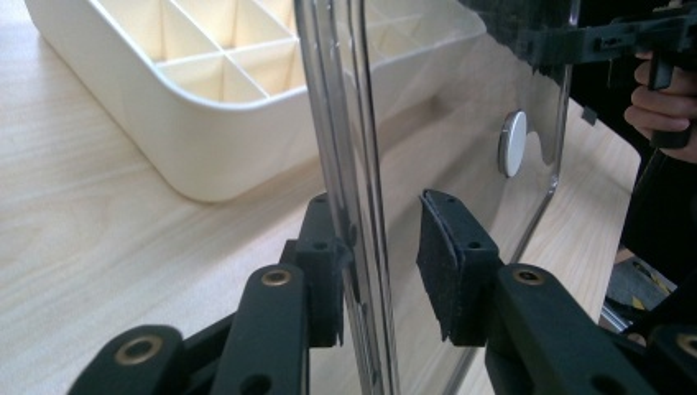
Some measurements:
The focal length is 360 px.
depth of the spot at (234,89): 8.2 inches
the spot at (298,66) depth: 9.8 inches
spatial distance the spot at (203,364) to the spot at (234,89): 7.0 inches
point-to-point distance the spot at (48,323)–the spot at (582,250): 14.3 inches
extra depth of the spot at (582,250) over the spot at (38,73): 3.9 inches
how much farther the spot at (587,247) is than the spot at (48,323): 6.7 inches
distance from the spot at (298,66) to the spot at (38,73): 6.1 inches
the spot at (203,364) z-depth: 2.5 inches
